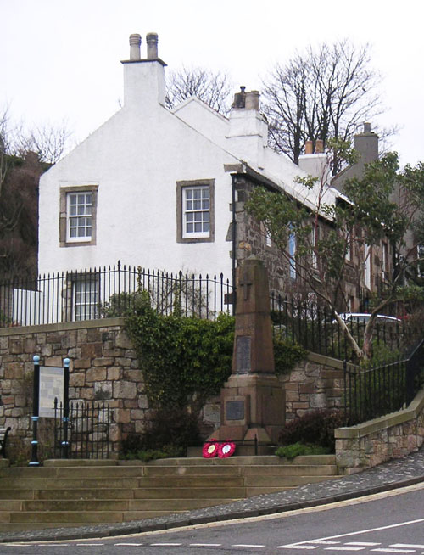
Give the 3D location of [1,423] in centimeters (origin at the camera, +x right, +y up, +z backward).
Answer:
(-457, -316, -2339)

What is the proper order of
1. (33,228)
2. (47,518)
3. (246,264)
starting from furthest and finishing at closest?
(33,228) → (246,264) → (47,518)

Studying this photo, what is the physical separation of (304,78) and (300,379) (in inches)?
1078

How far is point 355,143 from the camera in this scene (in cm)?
4306

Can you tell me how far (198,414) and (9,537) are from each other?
682 centimetres

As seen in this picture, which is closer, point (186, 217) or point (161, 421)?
point (161, 421)

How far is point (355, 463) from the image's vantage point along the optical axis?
18.1m

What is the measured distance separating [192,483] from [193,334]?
17.7ft

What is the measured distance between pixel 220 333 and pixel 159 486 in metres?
5.44

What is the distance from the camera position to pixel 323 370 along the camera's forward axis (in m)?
22.1

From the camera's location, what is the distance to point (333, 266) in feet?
81.5

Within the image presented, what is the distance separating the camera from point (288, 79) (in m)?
47.6

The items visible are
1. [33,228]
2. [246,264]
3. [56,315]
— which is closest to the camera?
[246,264]

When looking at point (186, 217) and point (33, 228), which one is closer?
point (186, 217)

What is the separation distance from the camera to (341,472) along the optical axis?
18.0 m

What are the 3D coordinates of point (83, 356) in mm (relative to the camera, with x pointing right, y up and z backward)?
(-2710, -1672, -22734)

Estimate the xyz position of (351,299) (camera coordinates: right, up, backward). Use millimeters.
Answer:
(4696, -756, -36281)

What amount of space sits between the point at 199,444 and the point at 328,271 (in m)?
5.55

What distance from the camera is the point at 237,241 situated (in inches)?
1155

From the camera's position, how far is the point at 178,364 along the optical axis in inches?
904

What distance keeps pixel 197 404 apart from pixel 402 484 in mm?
6894

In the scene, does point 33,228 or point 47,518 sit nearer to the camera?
point 47,518

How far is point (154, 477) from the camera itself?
732 inches
